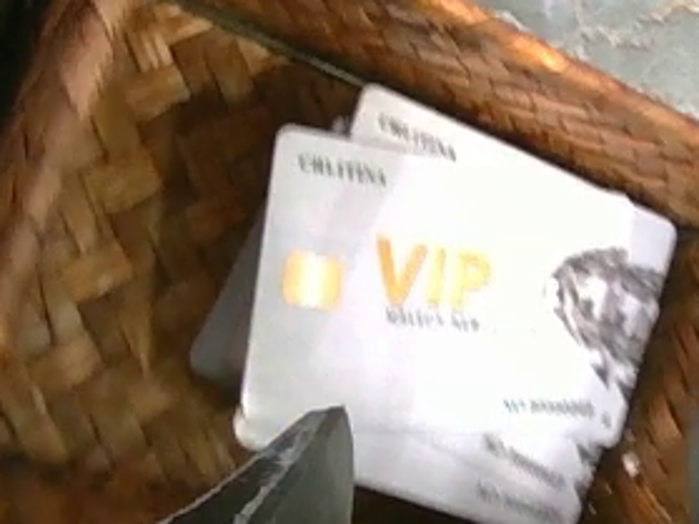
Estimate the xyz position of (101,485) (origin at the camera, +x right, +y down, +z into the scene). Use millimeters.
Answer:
(-47, 43, 219)

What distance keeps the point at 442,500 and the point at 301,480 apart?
11.5 centimetres

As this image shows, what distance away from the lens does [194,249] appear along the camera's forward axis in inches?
8.97

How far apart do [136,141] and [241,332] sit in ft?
0.139

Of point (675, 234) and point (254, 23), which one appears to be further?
point (675, 234)

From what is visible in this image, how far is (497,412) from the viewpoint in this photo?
0.228m

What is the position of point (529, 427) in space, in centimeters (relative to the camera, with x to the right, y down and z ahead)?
(3.9, 3.6, 23.2)

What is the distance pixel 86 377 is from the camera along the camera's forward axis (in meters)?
0.220

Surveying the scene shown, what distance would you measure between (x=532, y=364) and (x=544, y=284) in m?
0.017

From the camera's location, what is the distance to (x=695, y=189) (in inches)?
8.56

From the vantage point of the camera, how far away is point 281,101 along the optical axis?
23.3cm

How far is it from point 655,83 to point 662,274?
2.42 inches

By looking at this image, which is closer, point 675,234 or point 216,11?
point 216,11

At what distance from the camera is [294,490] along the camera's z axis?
0.113m

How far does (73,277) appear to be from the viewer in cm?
21.8

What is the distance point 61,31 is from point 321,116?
86 mm

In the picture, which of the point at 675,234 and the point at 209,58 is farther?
the point at 675,234

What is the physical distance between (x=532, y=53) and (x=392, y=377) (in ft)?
0.248

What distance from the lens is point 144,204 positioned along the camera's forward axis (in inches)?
8.78

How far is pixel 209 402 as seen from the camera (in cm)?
23.1

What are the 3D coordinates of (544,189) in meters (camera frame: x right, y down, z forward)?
(0.042, -0.015, 0.228)
